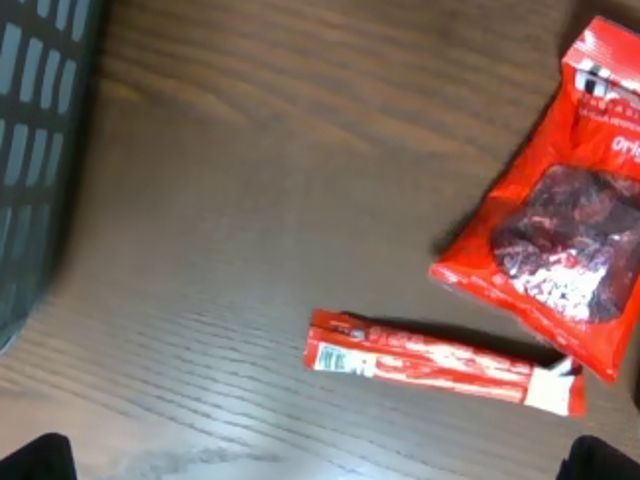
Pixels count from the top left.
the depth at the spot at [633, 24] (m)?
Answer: approx. 0.345m
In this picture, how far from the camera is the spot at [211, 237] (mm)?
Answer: approx. 363mm
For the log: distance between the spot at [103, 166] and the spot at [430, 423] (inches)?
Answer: approx. 9.3in
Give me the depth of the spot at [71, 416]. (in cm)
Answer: approx. 37.2cm
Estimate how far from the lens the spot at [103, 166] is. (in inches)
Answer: approx. 14.3in
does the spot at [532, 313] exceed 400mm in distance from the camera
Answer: no
